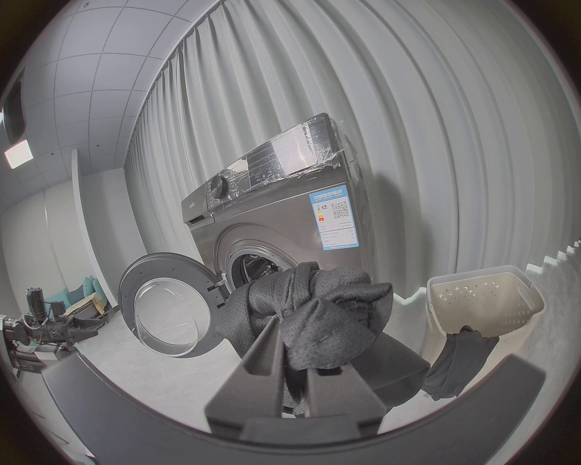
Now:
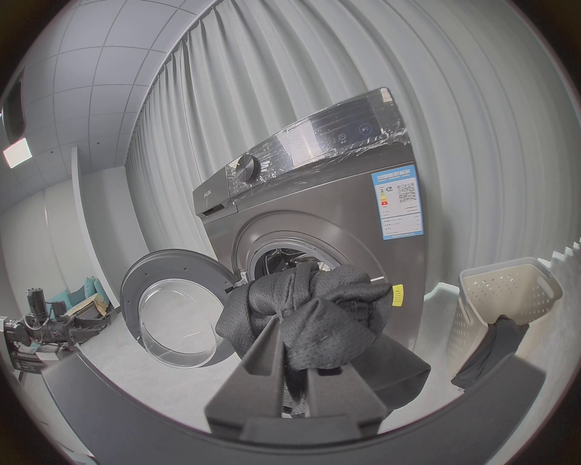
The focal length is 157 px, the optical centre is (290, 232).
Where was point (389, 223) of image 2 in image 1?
[327, 236]
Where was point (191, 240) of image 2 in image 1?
[186, 242]
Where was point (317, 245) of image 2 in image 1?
[276, 252]
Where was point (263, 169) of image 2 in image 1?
[230, 188]
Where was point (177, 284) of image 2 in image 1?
[167, 282]
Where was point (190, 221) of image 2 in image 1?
[183, 225]
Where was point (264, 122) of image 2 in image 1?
[252, 132]
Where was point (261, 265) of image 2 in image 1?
[238, 268]
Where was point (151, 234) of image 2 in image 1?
[149, 235]
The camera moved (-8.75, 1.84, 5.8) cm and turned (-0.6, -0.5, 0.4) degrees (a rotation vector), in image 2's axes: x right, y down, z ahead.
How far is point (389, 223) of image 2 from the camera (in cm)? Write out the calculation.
Same point in image 1: (327, 236)
Lens distortion: too large to triangulate
Estimated depth ≈ 22.8 cm
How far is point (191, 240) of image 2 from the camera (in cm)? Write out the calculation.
Same point in image 1: (186, 242)
Lens distortion: too large to triangulate
Estimated depth ≈ 155.8 cm
